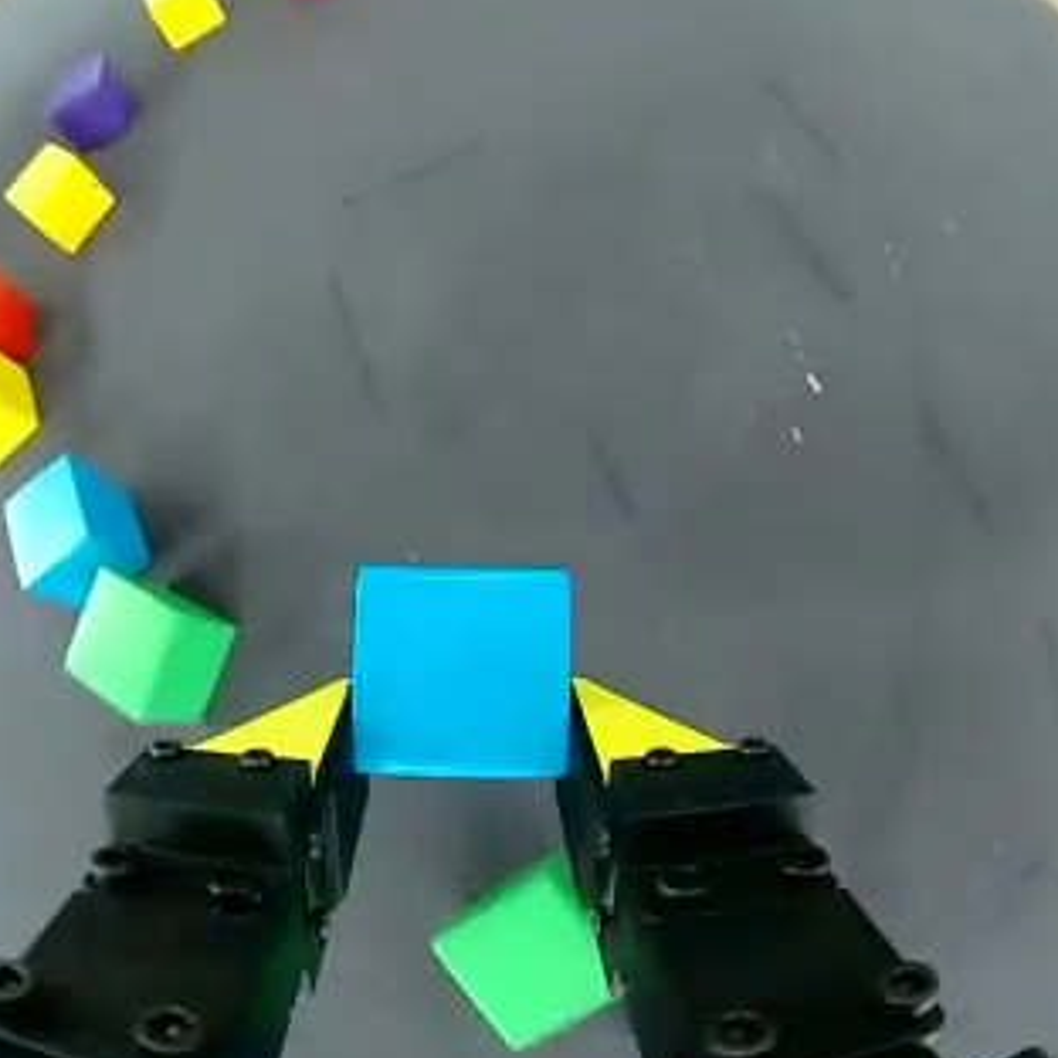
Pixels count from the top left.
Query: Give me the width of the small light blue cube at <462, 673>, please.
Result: 30 mm
